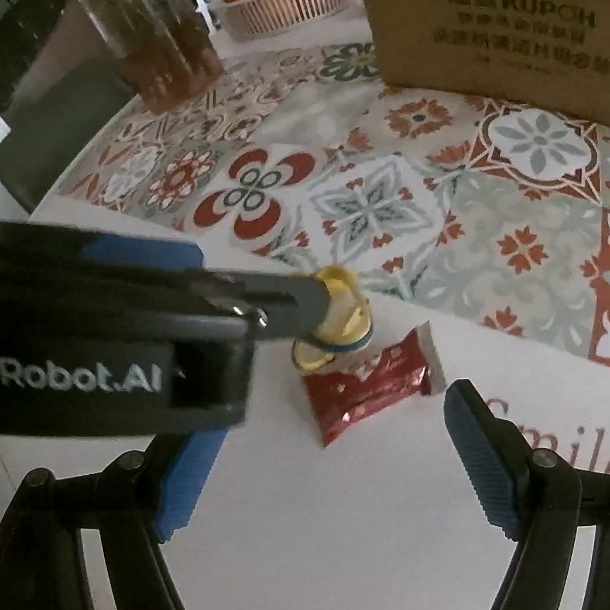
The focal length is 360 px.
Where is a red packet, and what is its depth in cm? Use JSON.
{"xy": [369, 391], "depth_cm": 14.1}
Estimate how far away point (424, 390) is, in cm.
14.4
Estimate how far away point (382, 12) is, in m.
0.211
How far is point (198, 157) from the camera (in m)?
0.297
